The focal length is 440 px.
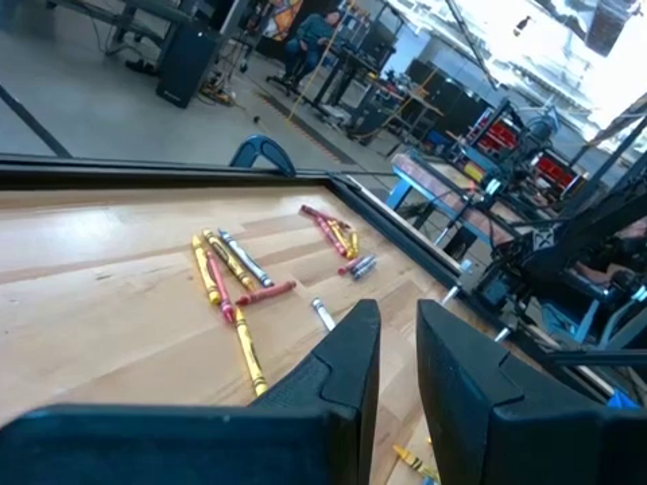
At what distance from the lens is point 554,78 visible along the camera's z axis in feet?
13.490

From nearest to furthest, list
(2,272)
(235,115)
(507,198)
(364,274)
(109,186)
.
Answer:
(2,272), (109,186), (364,274), (507,198), (235,115)

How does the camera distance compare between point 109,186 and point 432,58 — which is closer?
point 109,186

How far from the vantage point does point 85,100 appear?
8.692 feet

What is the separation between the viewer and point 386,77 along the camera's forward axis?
450.9 cm

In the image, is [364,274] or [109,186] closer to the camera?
[109,186]

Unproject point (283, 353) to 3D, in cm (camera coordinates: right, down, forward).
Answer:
(-3.3, 9.6, 38.0)

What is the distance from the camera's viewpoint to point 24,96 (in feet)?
7.540

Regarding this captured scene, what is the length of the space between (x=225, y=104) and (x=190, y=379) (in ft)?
13.563

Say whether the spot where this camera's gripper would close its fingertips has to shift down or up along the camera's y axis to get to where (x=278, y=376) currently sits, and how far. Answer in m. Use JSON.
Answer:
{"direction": "down", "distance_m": 0.087}

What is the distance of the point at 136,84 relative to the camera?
332.3cm

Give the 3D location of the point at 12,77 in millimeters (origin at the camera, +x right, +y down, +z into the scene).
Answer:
(-1595, -852, 2387)

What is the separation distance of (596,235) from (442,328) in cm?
64.2

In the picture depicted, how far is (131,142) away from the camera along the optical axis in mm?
2520

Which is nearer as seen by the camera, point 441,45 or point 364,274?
point 364,274

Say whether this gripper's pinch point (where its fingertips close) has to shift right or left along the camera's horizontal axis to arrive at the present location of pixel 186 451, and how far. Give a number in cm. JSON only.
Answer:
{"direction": "left", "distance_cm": 3.0}

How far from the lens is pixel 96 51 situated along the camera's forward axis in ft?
11.173

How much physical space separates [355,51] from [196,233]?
171.88 inches

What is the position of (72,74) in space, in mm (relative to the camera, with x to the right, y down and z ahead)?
(-1546, -1038, 2830)

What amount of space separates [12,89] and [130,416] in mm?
2831

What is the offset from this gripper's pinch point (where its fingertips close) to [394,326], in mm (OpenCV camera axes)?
(68, 83, 420)

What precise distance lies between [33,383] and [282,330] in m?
0.196

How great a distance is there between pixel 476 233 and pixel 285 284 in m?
1.442

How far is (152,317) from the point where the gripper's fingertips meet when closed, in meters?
0.273

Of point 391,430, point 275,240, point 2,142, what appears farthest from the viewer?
point 2,142

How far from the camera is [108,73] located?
3.180 m

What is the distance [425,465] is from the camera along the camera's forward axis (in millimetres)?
350
